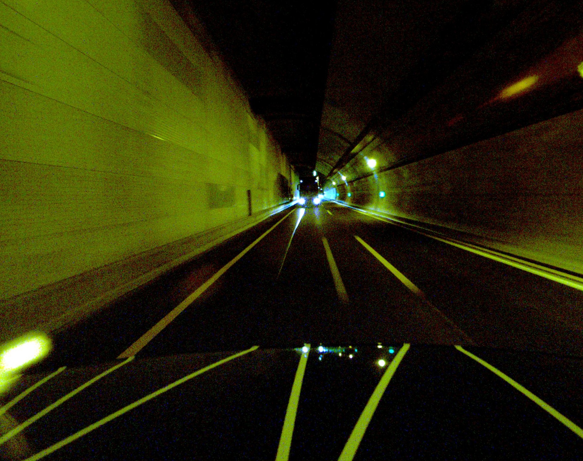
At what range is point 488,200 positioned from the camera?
880 centimetres

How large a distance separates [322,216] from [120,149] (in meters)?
16.3

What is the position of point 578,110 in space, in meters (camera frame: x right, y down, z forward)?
(5.64, -2.33, 5.21)

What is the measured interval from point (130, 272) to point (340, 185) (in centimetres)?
5328

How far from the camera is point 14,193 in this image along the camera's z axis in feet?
13.1

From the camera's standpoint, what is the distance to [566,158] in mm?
5802

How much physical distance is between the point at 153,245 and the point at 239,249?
2734 millimetres

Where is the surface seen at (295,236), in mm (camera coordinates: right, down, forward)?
(220, 193, 11878)

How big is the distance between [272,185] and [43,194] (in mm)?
24543

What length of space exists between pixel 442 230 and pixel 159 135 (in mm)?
10440

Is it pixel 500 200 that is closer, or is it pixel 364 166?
pixel 500 200

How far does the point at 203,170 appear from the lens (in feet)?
34.8

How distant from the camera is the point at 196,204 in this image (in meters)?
9.97

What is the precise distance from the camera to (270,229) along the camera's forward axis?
1434 centimetres

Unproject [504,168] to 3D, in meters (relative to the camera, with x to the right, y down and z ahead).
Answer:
(6.06, -1.74, 7.83)

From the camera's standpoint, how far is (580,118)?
521 centimetres

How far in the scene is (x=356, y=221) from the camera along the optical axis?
1708cm

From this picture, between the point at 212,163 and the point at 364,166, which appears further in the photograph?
the point at 364,166

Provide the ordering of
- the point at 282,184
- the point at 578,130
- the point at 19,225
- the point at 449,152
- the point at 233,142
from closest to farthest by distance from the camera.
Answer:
the point at 19,225
the point at 578,130
the point at 449,152
the point at 233,142
the point at 282,184

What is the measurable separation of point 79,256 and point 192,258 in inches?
109

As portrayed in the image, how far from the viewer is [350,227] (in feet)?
47.0

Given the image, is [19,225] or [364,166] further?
[364,166]

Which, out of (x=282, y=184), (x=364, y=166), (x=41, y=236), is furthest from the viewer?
(x=282, y=184)
